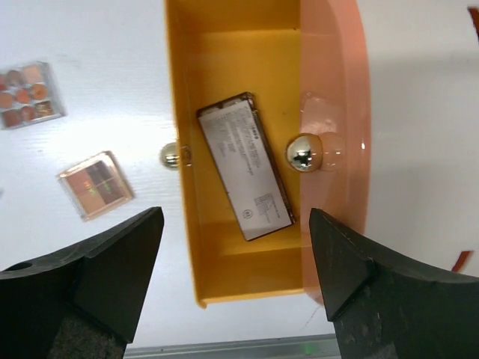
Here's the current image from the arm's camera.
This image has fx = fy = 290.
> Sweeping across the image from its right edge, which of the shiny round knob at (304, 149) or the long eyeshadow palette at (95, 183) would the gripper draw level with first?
the shiny round knob
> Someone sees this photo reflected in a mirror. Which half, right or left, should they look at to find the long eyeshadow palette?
right
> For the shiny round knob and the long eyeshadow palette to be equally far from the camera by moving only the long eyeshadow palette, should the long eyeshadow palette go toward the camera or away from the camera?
toward the camera
